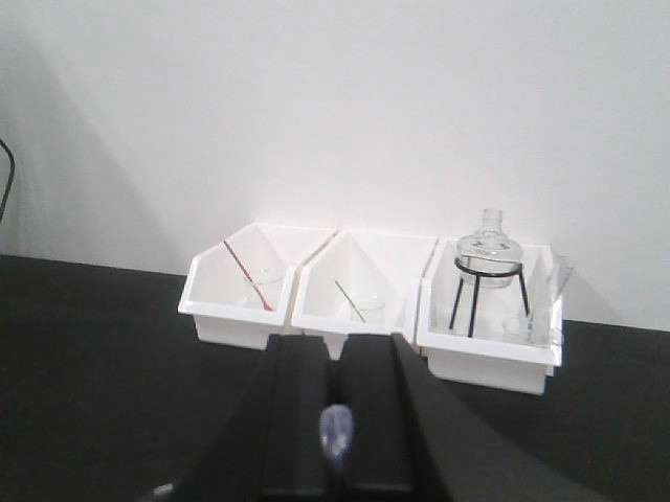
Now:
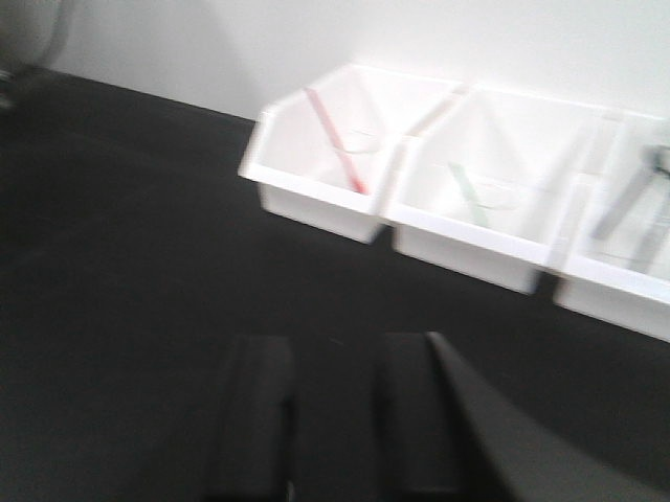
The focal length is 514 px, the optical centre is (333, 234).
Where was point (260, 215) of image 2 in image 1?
[194, 344]
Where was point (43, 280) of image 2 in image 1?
[14, 414]
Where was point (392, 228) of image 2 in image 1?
[299, 338]
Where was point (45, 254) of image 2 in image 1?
[12, 395]
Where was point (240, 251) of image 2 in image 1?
[179, 370]
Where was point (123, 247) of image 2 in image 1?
[79, 381]
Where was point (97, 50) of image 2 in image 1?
[35, 233]
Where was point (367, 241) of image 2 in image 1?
hidden
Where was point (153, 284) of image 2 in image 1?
[110, 404]
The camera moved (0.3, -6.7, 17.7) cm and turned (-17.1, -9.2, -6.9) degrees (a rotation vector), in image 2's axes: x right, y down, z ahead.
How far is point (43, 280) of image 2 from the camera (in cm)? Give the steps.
In image 1: (14, 414)
Lens distortion: small
Without the rotation = (14, 414) rotated by (17.1, 9.2, 6.9) degrees = (122, 217)
Shift in x = 122 - 43 = 79 px
Pixels from centre = 122 - 333 = -211 px
Depth = (focal length * move right - pixels from centre * move ahead) / shift = (514 * 0.3 - (-211) * 17.7) / 79 = (154.2 - (-3734.7)) / 79 = 3888.9 / 79 = 49.2 cm
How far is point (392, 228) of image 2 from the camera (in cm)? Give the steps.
In image 1: (299, 338)
Lens distortion: small
Without the rotation = (299, 338) rotated by (17.1, 9.2, 6.9) degrees = (379, 183)
Shift in y = 183 - 228 = -45 px
Pixels from centre = 183 - 234 = -51 px
Depth = (focal length * move down - pixels from centre * move ahead) / shift = (514 * (-6.7) - (-51) * 17.7) / (-45) = (-3443.8 - (-902.7)) / (-45) = -2541.1 / (-45) = 56.5 cm
